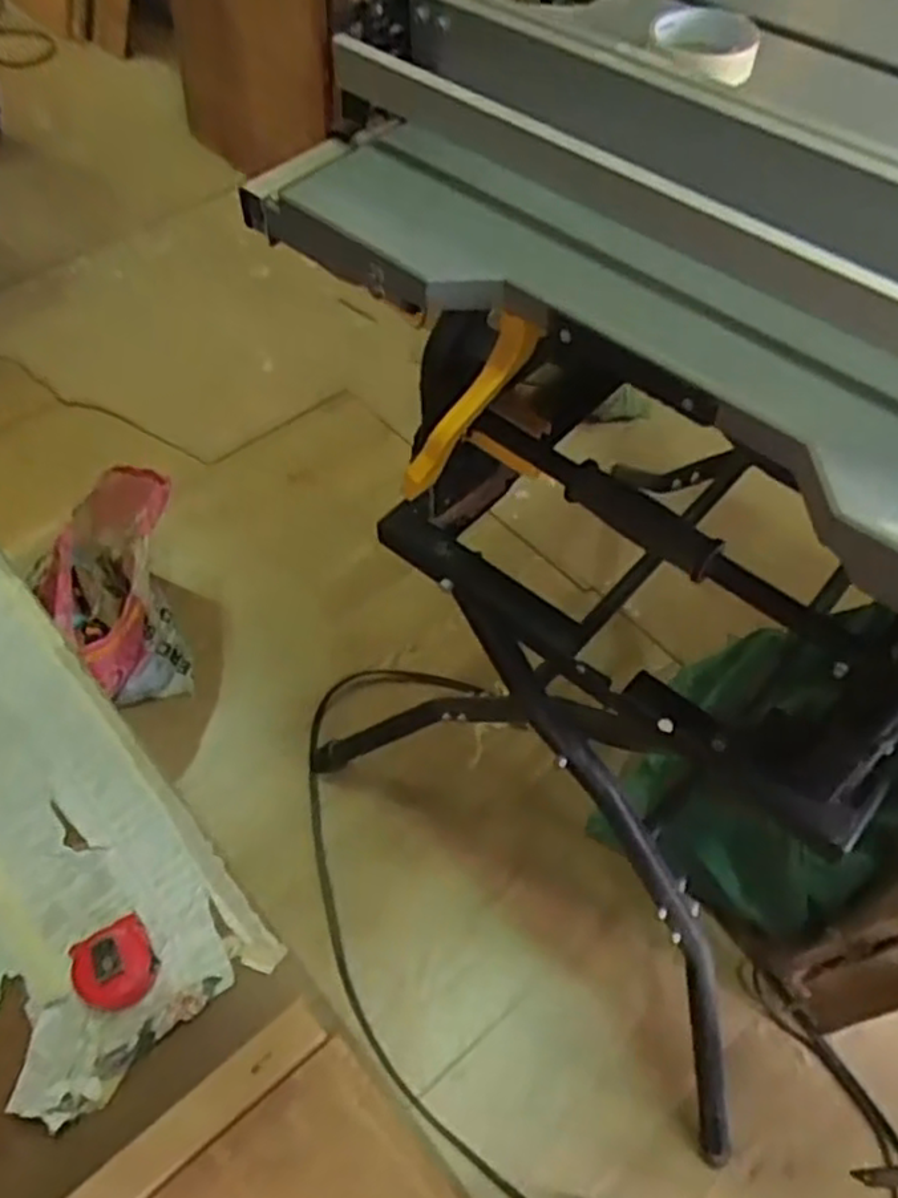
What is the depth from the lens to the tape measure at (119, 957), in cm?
72.9
